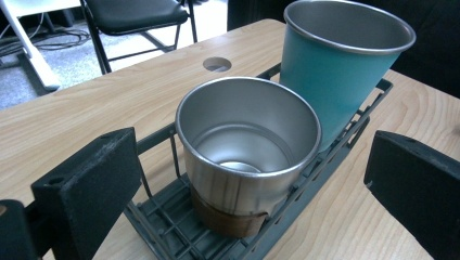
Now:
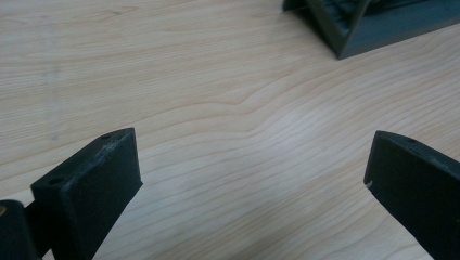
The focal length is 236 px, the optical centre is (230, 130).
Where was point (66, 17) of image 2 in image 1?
out of view
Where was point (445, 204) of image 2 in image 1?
on the gripper
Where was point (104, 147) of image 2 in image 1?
on the gripper
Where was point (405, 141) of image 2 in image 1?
on the gripper
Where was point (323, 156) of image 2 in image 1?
out of view
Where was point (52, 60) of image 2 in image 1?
out of view
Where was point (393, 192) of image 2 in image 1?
on the gripper
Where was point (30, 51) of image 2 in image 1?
out of view
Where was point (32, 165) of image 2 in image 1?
out of view
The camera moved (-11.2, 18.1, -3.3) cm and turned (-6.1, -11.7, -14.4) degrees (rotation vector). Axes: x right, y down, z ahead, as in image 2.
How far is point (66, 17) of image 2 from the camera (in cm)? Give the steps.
Same point in image 1: out of view, so can't triangulate
Depth: about 22.4 cm
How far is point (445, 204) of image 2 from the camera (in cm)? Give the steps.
Same point in image 1: it moves with the camera, so can't triangulate
Depth: about 6.4 cm
